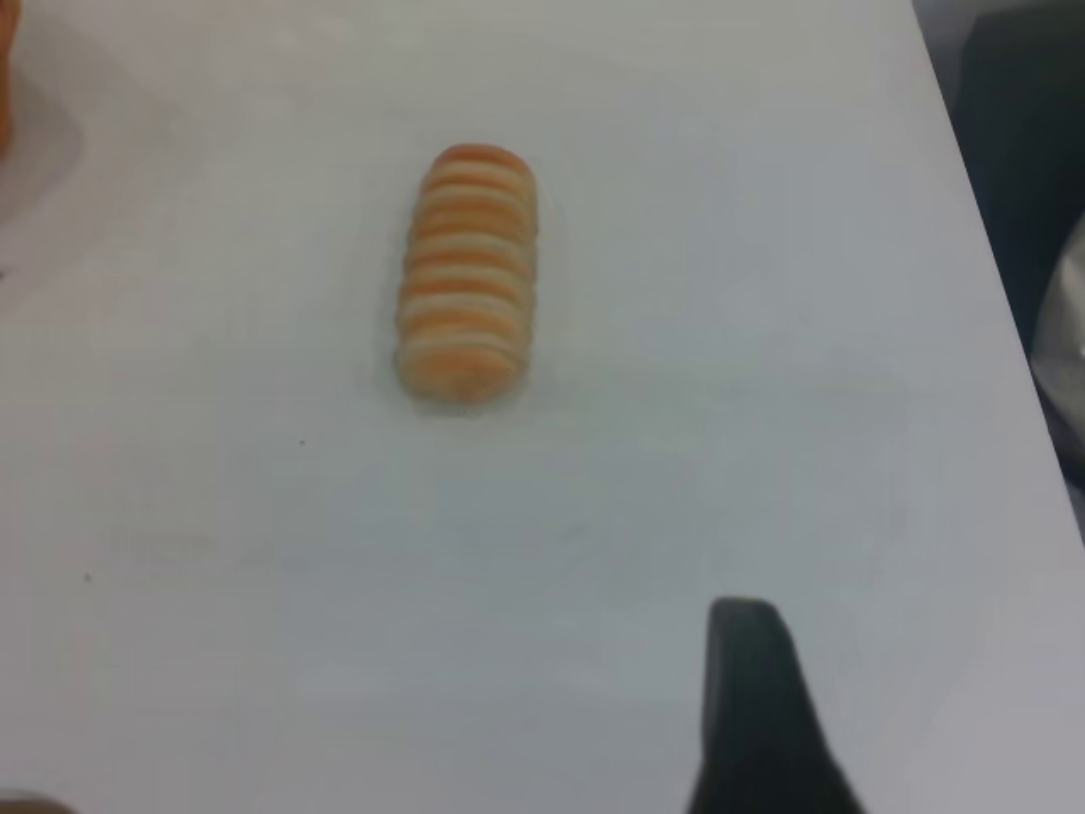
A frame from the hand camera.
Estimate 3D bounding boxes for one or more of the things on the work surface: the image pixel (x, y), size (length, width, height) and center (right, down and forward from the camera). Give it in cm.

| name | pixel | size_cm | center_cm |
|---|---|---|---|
| orange object | [467, 295] | [13.6, 6.0, 4.2] | [-3.5, -6.2, 49.9] |

